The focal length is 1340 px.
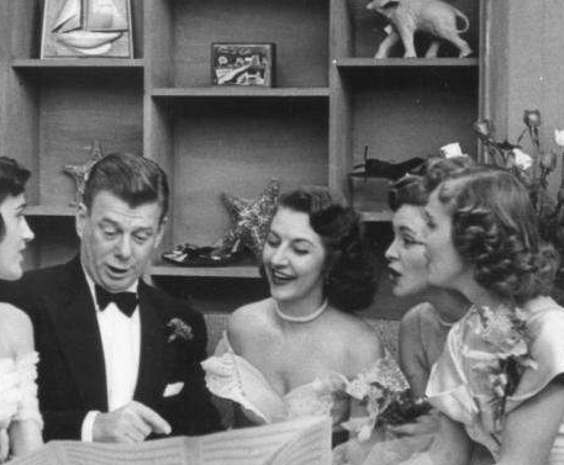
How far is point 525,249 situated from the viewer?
1906mm

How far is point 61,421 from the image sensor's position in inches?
76.6

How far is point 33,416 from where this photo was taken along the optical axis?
76.0 inches

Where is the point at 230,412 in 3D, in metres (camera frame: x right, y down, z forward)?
(-0.08, 0.27, 2.03)

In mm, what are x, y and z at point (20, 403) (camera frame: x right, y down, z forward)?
(-380, 249, 1926)

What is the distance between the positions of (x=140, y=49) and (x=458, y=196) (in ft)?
1.67

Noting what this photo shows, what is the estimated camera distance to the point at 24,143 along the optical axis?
1963mm

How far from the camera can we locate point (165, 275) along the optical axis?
1.97 metres

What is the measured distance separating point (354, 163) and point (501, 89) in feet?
0.82

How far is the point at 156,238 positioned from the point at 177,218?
0.17ft

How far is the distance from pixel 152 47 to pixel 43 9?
6.5 inches

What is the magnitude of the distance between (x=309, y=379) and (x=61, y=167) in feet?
1.61

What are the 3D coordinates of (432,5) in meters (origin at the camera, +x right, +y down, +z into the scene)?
(0.22, -0.33, 1.98)

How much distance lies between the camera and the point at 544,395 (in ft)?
6.24

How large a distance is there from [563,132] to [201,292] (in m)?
0.57

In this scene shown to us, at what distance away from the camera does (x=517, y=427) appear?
75.2 inches

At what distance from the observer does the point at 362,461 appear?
199 cm

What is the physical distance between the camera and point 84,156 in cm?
199
